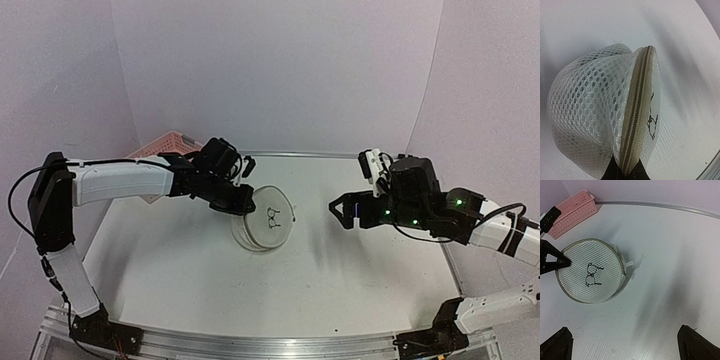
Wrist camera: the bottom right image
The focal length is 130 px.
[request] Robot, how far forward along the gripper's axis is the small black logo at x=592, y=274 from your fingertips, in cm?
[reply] 20.1 centimeters
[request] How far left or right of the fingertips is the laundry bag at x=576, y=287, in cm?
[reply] 11.5 centimeters left
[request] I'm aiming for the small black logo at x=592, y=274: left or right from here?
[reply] left
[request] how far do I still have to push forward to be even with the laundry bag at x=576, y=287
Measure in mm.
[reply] 184 millimeters
